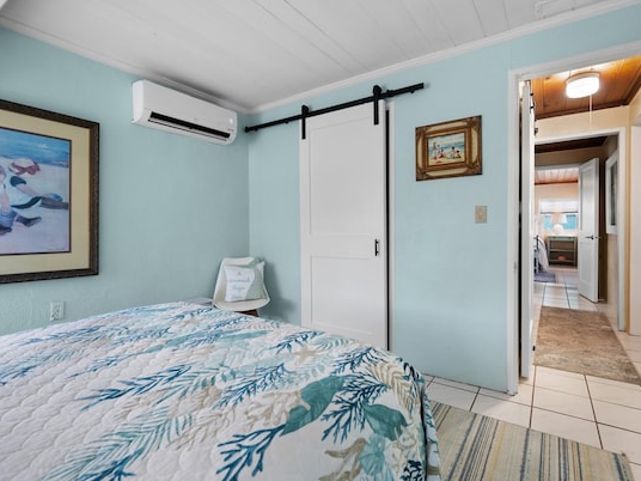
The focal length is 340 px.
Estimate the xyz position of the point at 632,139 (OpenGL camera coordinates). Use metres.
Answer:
(3.22, 1.05, -3.36)

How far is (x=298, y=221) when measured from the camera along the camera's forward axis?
3233 millimetres

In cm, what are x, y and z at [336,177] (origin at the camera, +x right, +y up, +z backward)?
(14, 55, -292)

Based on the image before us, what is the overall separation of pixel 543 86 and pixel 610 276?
8.91ft

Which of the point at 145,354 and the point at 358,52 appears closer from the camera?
the point at 145,354

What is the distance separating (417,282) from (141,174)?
7.60ft

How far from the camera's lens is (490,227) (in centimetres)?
223

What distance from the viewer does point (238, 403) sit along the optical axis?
2.71 feet

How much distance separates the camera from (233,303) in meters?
3.02

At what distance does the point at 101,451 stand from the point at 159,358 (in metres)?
0.50

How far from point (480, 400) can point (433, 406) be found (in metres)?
0.32

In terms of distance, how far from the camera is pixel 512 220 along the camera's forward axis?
7.09 feet

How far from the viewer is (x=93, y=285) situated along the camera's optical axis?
2.41m

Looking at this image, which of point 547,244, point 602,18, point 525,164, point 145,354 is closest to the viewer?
point 145,354

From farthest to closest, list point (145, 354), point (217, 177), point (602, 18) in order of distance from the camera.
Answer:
point (217, 177) → point (602, 18) → point (145, 354)

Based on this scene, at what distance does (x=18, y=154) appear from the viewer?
2061 millimetres

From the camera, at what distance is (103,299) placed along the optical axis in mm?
2455

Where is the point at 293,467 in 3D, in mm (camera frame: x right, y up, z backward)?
(-52, -445, -666)

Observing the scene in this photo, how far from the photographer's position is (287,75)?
2.77 meters

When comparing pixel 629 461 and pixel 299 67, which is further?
pixel 299 67

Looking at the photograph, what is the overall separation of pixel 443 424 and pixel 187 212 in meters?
2.53

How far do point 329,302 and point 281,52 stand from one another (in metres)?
2.04
